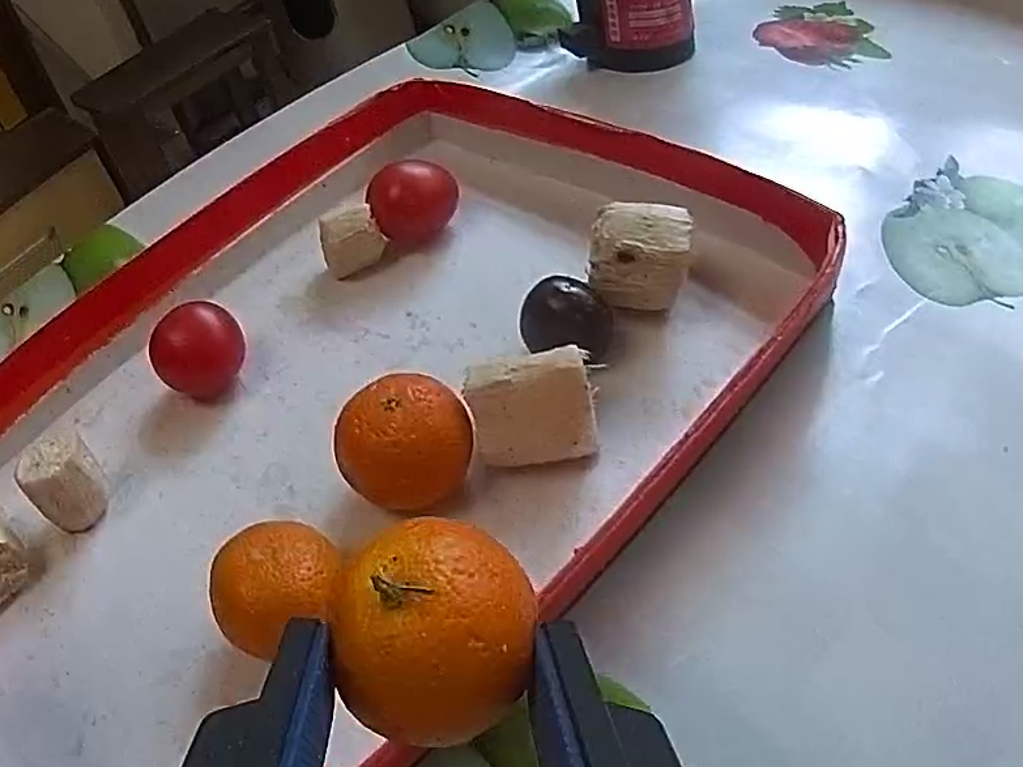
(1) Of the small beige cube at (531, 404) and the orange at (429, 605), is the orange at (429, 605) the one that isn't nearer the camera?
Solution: no
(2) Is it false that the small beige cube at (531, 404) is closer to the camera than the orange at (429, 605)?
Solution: yes
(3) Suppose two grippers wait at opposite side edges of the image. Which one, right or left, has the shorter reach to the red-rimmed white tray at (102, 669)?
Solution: left
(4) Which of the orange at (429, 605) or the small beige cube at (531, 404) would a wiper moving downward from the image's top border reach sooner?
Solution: the small beige cube
